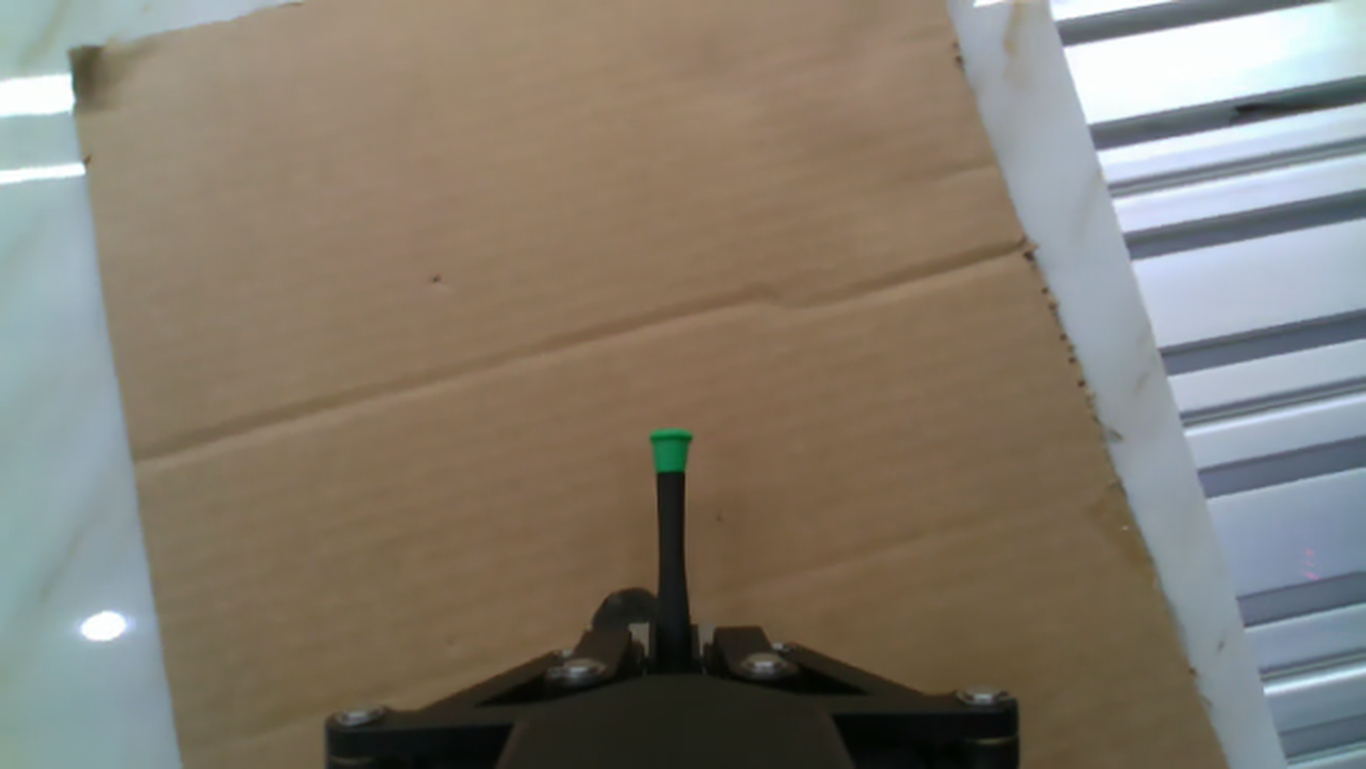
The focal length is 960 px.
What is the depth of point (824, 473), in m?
0.296
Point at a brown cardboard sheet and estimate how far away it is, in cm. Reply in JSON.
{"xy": [515, 231], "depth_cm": 31.1}
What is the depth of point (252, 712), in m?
0.282
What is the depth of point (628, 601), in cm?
28.6
